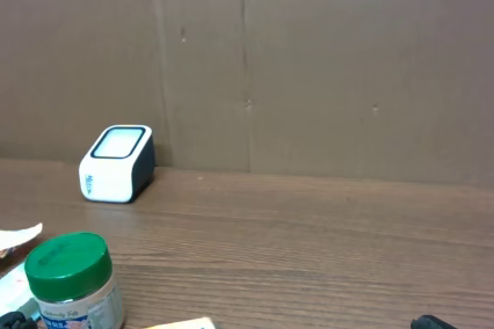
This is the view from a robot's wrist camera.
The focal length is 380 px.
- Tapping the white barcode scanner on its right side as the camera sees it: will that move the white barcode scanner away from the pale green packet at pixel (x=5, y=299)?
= no
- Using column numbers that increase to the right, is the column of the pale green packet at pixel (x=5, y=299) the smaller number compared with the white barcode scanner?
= yes
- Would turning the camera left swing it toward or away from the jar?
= toward
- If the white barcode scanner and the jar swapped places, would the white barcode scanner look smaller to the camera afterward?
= no
